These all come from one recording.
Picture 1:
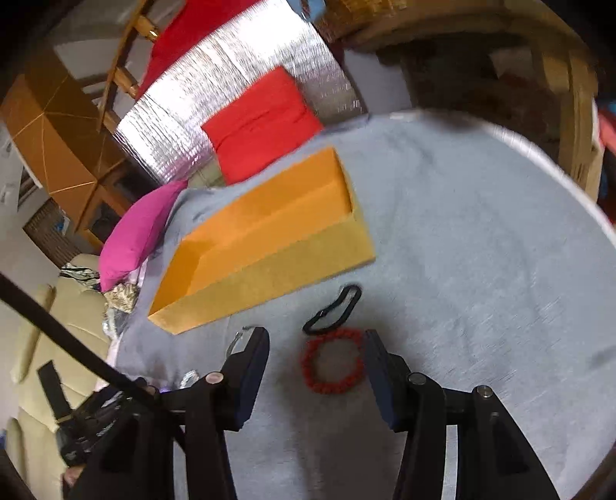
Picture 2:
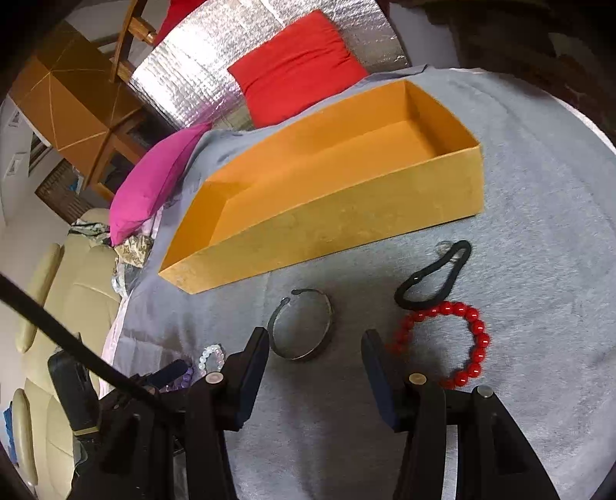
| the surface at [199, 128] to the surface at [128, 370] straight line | 68.8 cm |
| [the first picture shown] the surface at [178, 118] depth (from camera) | 73.3 cm |
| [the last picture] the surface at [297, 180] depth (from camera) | 30.6 cm |
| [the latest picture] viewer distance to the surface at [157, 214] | 61.9 cm |
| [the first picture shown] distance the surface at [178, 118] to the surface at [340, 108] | 68.6 cm |
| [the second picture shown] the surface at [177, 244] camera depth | 30.6 cm |
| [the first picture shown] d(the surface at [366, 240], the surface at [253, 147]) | 69.0 cm |
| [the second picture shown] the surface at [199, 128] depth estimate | 58.0 cm |
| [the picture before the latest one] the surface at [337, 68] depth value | 64.7 cm |
